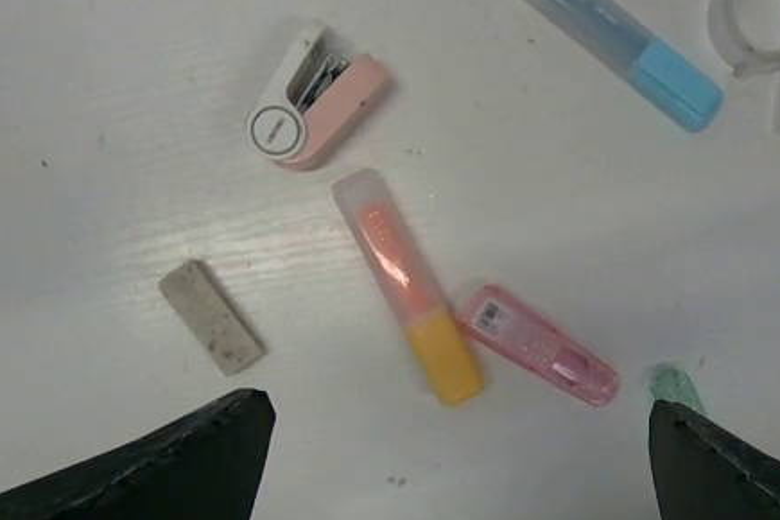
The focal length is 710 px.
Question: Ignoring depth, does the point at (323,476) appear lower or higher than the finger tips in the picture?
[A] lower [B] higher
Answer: A

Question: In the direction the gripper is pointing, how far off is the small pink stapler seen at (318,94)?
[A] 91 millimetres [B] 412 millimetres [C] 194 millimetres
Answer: C

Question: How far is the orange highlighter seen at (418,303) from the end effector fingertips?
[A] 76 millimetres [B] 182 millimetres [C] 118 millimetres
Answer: B

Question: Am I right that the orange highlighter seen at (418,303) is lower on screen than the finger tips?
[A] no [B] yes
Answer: A

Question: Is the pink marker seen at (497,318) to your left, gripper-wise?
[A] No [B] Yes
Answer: A

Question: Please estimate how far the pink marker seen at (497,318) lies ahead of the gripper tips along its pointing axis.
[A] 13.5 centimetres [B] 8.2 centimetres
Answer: A

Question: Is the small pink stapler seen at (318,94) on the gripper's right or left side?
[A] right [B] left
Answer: B

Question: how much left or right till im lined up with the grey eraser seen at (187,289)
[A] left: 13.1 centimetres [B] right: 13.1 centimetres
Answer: A

